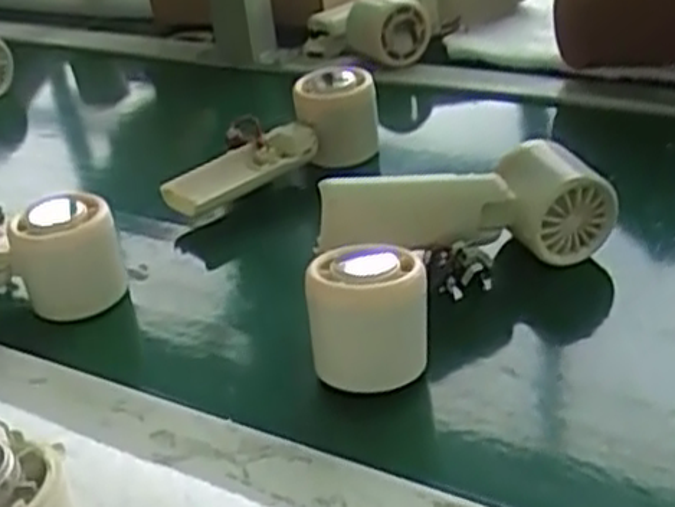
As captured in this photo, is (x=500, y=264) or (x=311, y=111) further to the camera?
(x=311, y=111)

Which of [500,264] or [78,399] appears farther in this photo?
[500,264]

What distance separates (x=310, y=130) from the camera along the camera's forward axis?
0.627 metres

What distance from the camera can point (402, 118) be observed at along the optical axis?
859 mm

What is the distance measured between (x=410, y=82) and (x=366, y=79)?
17.6cm

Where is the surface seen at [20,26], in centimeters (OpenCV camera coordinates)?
(-33.6, -24.1, 101.6)

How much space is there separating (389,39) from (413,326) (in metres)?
0.422

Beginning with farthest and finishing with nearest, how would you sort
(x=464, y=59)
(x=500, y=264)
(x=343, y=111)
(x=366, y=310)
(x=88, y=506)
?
(x=464, y=59), (x=343, y=111), (x=500, y=264), (x=366, y=310), (x=88, y=506)

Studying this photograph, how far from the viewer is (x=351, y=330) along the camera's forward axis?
1.425ft

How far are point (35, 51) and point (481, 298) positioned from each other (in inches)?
26.58

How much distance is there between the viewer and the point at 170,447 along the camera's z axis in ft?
1.399

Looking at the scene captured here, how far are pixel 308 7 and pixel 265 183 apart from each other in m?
0.338

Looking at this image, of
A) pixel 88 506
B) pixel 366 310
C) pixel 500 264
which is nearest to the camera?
pixel 88 506

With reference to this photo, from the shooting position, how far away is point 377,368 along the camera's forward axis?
43.7 centimetres

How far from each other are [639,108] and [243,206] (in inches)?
11.37

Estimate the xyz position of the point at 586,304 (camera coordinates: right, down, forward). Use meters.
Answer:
(0.143, 0.029, 0.545)

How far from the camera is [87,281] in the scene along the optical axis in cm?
54.5

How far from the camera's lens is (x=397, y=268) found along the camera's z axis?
433 millimetres

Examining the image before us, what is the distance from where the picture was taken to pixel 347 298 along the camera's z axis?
0.431 metres

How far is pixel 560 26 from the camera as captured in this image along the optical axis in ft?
2.439

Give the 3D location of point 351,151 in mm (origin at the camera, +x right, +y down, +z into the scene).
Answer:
(10, -69, 643)

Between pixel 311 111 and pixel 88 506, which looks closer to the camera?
pixel 88 506

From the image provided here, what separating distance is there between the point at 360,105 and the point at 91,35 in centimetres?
45.5
